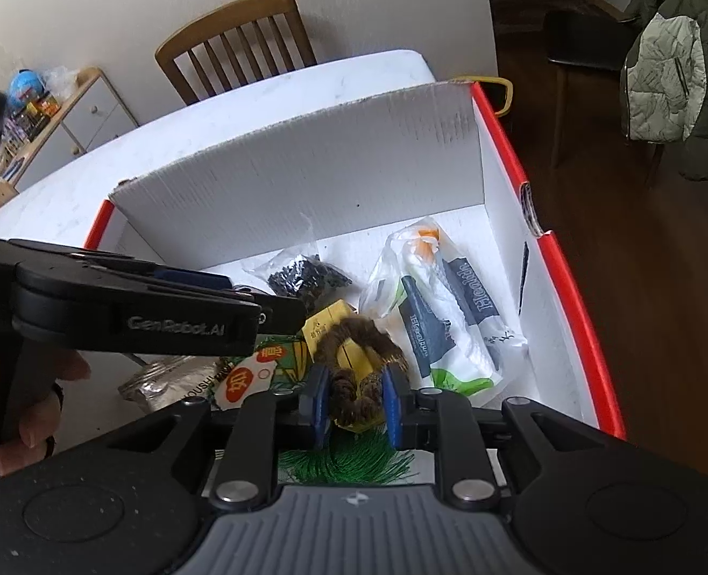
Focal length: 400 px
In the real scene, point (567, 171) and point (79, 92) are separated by 1.689 m, point to point.
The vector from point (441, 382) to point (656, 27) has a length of 1.098 m.
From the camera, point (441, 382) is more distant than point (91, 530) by 0.150 m.
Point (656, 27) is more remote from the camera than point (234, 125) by 0.155 m.
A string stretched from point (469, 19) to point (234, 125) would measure 0.966 m.
